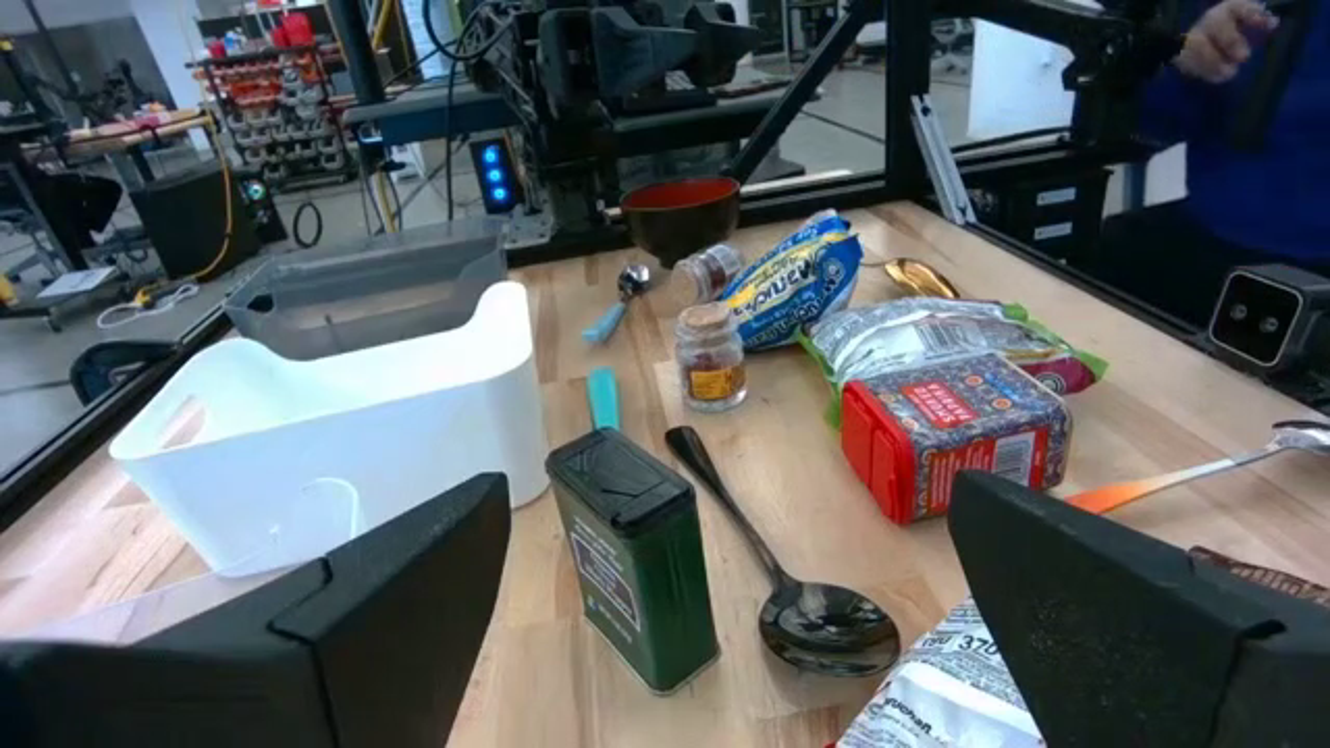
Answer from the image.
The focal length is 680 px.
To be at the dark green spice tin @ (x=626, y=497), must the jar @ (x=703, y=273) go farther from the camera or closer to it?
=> closer
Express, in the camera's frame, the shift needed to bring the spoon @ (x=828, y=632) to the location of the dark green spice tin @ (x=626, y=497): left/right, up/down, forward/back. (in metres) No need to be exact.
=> 0.07 left, 0.05 up and 0.02 back
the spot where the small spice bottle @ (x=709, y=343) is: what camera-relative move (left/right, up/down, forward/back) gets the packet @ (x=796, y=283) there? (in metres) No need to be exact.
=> 0.06 left, 0.04 down and 0.04 back
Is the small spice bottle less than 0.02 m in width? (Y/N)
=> N
